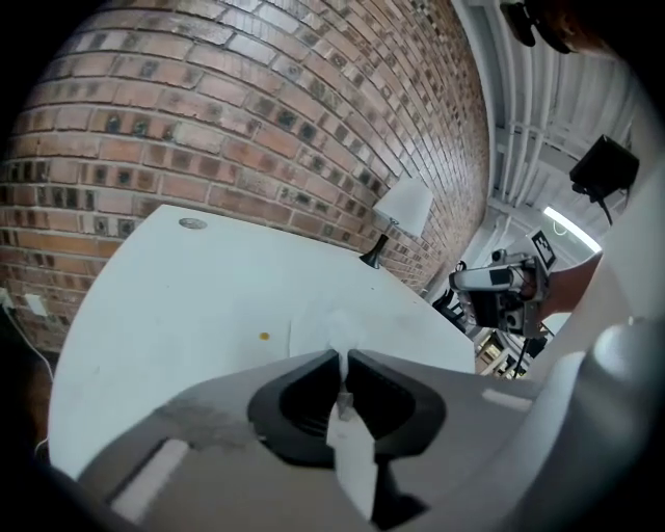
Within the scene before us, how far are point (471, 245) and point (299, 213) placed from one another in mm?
3439

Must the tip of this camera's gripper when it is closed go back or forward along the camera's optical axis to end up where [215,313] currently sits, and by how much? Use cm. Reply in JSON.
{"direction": "forward", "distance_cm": 2.3}

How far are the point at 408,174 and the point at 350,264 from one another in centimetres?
53.5

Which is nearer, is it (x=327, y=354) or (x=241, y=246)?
(x=327, y=354)

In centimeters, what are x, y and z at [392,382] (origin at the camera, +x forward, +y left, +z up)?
(6.3, -2.6, -5.3)

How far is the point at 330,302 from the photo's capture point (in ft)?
0.839

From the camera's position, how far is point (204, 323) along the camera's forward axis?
0.385 ft

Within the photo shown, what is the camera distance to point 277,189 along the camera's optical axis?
0.391 meters

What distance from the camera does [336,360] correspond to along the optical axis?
0.317 feet

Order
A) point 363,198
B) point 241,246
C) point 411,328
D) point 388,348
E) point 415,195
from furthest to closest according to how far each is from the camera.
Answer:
point 363,198 > point 415,195 > point 411,328 > point 241,246 > point 388,348

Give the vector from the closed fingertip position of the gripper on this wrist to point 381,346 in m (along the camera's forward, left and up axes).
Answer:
(0.107, -0.058, -0.059)

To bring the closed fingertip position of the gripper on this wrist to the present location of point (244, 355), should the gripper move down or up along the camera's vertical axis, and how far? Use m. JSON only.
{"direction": "down", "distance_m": 0.021}

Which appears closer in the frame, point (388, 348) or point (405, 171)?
point (388, 348)

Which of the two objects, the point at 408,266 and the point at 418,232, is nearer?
the point at 418,232

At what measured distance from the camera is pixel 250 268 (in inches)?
8.95

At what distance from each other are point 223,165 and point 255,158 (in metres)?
0.077

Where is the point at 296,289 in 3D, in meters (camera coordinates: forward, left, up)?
(0.243, 0.065, -0.029)

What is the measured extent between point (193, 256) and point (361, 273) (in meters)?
0.404

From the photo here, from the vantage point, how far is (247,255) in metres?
0.254

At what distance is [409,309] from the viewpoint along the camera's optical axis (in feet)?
1.341

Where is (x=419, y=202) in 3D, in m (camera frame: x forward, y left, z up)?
(0.488, -0.284, 0.242)

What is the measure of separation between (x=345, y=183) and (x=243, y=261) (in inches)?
16.79

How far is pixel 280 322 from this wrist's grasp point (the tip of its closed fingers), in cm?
9.6

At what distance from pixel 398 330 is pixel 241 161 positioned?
513 millimetres

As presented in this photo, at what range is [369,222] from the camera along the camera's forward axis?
0.671m

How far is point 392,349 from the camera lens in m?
0.222

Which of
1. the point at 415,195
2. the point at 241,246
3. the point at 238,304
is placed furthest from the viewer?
the point at 415,195
